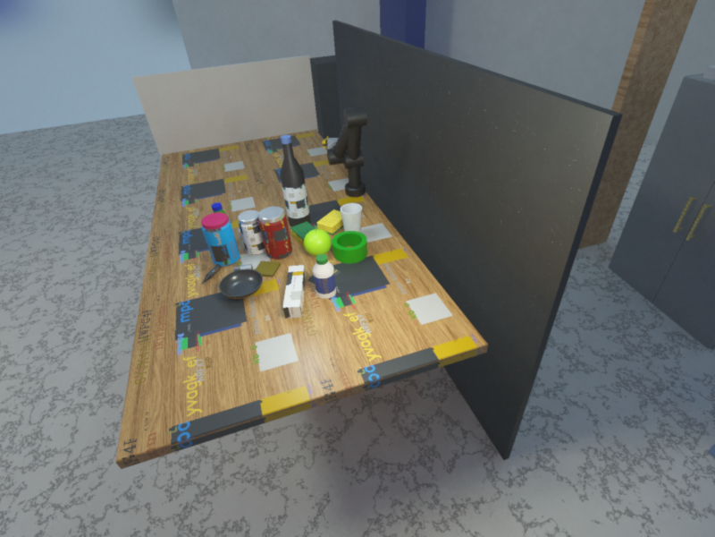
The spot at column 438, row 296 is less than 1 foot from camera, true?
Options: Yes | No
No
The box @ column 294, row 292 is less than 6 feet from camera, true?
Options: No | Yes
Yes
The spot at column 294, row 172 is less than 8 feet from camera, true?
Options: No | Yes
Yes
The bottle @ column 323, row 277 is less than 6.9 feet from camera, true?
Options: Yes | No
Yes
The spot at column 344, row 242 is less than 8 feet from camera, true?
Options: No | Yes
Yes
